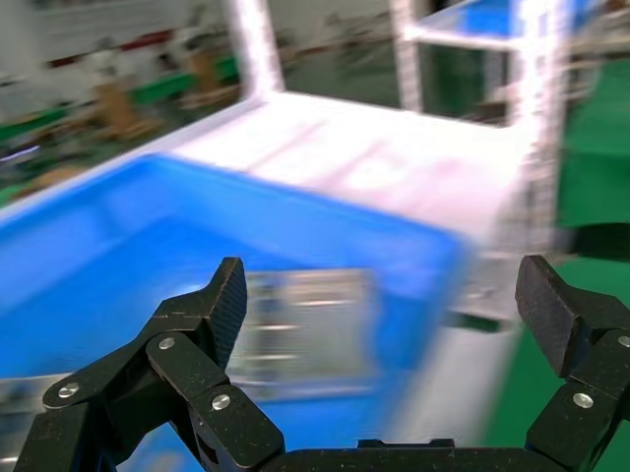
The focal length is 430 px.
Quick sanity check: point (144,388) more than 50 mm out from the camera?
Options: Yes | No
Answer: Yes
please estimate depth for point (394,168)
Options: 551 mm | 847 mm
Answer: 551 mm
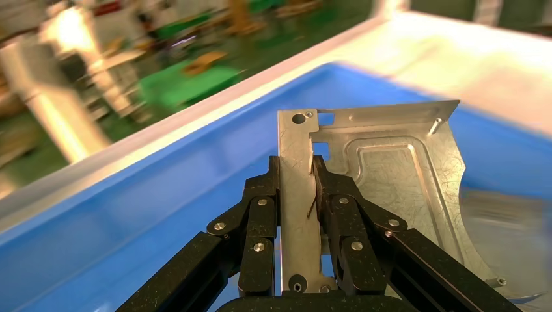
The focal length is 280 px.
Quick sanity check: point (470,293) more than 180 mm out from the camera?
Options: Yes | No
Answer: No
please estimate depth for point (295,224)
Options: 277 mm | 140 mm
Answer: 140 mm
